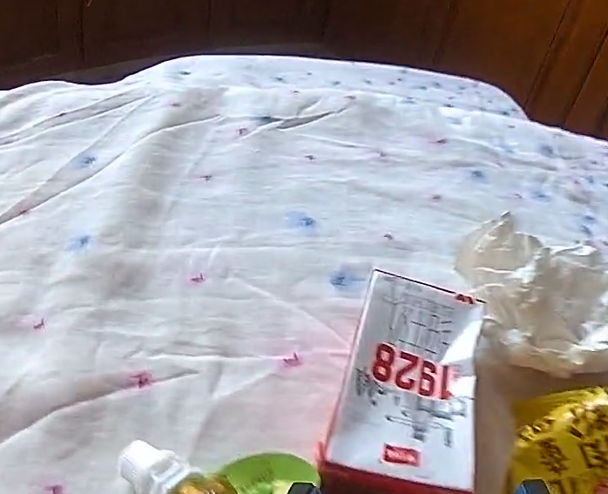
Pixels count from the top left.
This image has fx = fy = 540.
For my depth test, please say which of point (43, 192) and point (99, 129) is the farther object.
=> Point (99, 129).
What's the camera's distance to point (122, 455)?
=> 16.4 centimeters, roughly.
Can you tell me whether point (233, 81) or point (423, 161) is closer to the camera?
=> Point (423, 161), I think.
